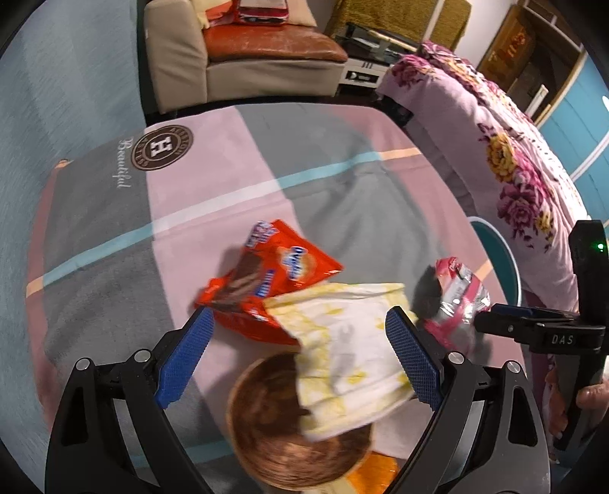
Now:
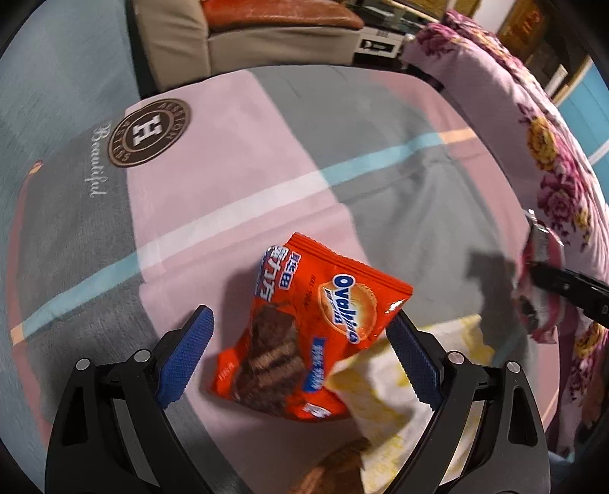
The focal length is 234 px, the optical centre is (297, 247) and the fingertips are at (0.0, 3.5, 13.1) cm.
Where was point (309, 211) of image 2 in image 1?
[265, 203]
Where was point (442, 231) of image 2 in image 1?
[367, 221]
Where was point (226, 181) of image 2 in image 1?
[213, 183]
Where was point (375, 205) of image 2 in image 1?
[311, 201]
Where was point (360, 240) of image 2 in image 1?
[298, 222]
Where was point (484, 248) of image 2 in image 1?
[410, 236]
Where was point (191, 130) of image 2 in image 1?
[192, 149]
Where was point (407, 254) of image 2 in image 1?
[332, 233]
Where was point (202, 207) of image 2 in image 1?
[196, 199]
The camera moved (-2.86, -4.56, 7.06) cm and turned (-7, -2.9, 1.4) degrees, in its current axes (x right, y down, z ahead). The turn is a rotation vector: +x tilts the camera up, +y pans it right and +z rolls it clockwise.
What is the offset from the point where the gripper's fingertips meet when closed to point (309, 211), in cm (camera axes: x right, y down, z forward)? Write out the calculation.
In image 1: (265, 203)
Lens distortion: small
With the camera's turn undone = (265, 203) rotated by (7, 2.9, -1.4) degrees = (275, 174)
Shift in y = 174 - 211 = -37 px
Pixels from centre = 174 - 247 = -73 px
Depth = (focal length * move down - pixels from centre * move ahead) / shift = (234 * (-4.56) - (-73) * 7.06) / (-37) = (-1067.04 - (-515.38)) / (-37) = -551.66 / (-37) = 14.9 cm
Right of the camera = (x - centre x) * depth / focal length = (309 - 297) * 14.9 / 234 = 0.8 cm
Down from the camera = (y - centre y) * depth / focal length = (211 - 247) * 14.9 / 234 = -2.3 cm
From the fingertips = (right, down, depth) - fingertips = (0.8, -2.3, 14.9) - (0.0, 3.5, 13.1) = (0.8, -5.8, 1.8) cm
Is that point where the fingertips would close? no
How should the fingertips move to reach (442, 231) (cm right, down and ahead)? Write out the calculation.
In image 1: (367, 221)
Lens distortion: too large to triangulate
Depth: about 15.5 cm
Right of the camera: about 11.1 cm
Down from the camera: about -1.2 cm
From the fingertips = (right, down, depth) - fingertips = (11.1, -1.2, 15.5) - (0.0, 3.5, 13.1) = (11.1, -4.7, 2.4) cm
Is that point where the fingertips would close? no
